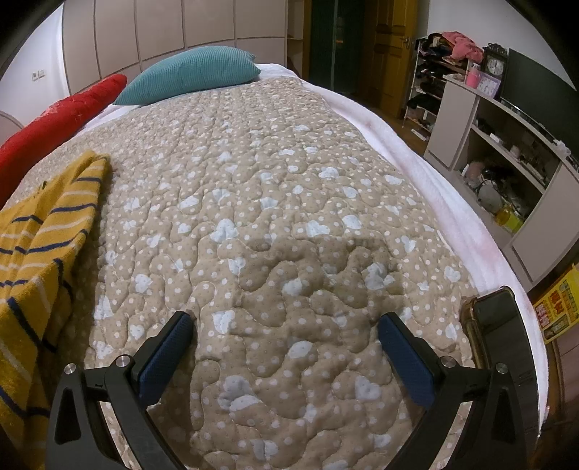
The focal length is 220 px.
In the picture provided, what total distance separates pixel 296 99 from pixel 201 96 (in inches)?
9.49

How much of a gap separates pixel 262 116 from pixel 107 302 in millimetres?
287

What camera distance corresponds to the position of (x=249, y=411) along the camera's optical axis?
81 millimetres

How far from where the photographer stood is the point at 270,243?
13.9cm

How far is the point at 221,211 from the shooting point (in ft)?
0.52

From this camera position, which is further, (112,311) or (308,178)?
(308,178)

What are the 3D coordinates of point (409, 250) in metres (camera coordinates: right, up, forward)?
(0.087, -0.001, 0.136)

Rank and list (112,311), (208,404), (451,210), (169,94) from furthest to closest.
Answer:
(169,94)
(451,210)
(112,311)
(208,404)

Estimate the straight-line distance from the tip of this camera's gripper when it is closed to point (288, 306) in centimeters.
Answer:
1.7

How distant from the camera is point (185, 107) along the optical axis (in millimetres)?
343

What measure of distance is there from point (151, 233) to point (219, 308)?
84 millimetres

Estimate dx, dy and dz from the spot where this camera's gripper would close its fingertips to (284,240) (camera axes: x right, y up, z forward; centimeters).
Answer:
(0.0, 4.1, 1.1)

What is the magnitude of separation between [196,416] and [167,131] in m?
0.34

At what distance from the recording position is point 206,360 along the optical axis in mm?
96

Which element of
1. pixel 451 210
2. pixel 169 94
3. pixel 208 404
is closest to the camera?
pixel 208 404

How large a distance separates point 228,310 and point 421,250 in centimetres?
13.2

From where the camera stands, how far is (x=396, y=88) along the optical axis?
181.8cm

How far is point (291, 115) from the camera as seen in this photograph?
0.889 feet

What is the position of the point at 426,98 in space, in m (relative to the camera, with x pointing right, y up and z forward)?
(1.345, 1.403, 1.410)

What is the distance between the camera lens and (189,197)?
0.555ft

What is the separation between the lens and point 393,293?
11.7 centimetres

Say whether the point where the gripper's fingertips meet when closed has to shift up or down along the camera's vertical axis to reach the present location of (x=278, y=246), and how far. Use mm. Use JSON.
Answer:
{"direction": "up", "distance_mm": 38}

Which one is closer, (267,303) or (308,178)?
(267,303)

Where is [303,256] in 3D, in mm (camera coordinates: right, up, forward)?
(12, -5, 133)

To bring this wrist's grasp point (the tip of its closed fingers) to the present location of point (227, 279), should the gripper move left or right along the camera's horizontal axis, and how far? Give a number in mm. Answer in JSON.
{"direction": "left", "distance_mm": 33}

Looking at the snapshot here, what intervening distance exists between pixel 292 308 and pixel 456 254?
13.3cm

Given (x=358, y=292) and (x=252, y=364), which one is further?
(x=358, y=292)
